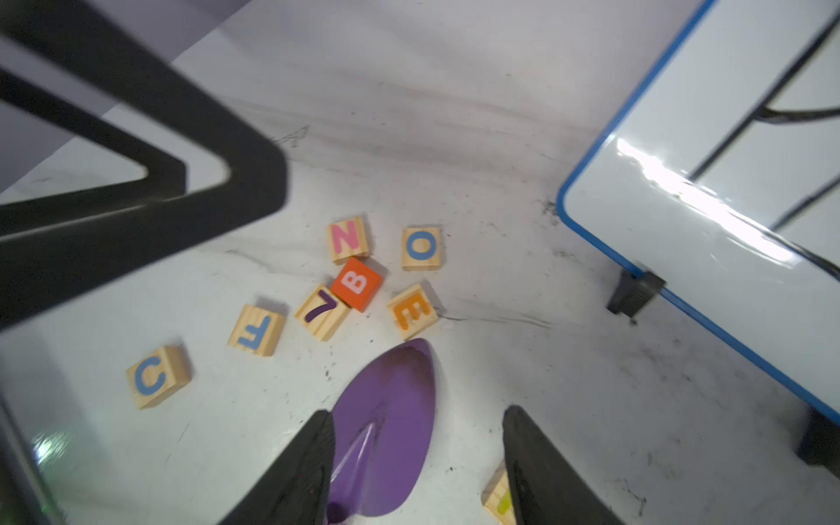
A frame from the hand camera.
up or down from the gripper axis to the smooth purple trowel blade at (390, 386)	down
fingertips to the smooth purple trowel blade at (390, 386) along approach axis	0.078 m
